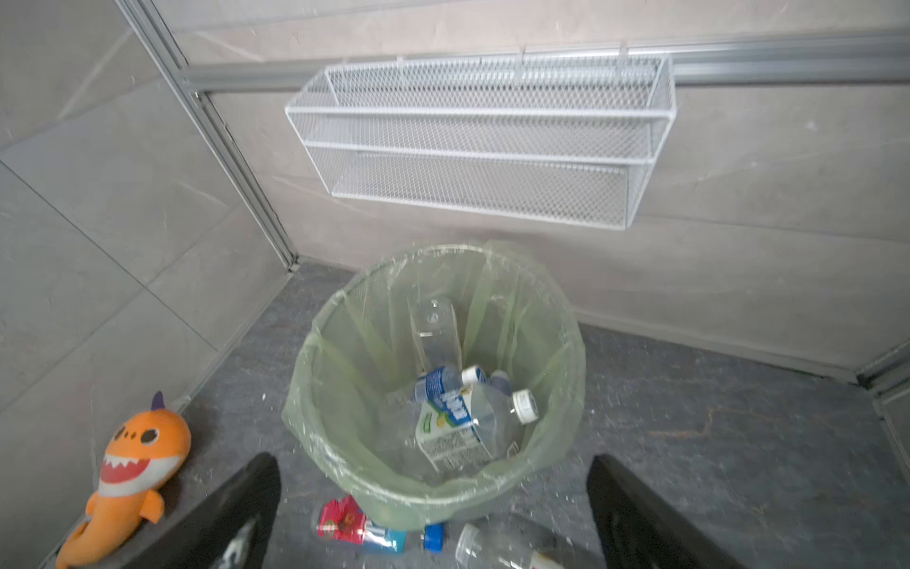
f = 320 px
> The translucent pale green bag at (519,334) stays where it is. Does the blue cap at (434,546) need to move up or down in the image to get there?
up
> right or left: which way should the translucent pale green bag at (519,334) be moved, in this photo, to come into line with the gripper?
left
